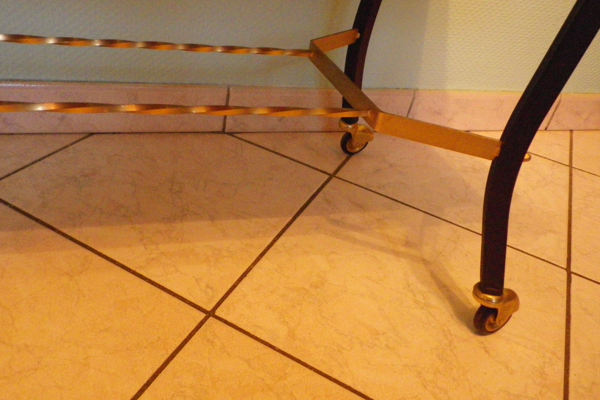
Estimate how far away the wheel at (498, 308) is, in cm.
56.8
